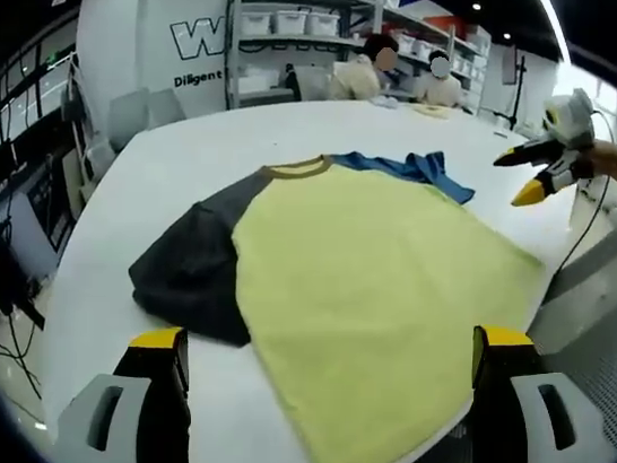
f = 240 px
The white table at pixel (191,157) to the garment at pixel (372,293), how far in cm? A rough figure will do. 50
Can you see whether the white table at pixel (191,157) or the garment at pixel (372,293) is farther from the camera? white table
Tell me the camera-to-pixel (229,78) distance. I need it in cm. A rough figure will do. 209
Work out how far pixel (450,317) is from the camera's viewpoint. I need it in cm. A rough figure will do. 19
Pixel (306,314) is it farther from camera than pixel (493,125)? No
